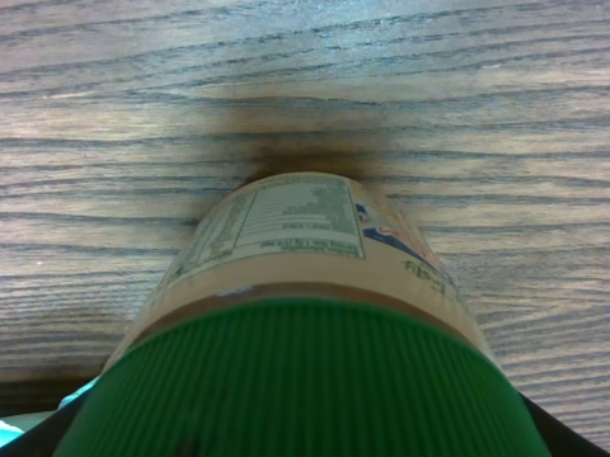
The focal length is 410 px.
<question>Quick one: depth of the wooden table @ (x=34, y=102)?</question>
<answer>about 114 mm</answer>
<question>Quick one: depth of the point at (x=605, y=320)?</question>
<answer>about 128 mm</answer>
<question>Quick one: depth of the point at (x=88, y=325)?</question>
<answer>about 131 mm</answer>
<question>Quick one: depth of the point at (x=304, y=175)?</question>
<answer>about 114 mm</answer>
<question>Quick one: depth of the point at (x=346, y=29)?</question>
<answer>about 108 mm</answer>
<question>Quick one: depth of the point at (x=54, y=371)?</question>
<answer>about 136 mm</answer>
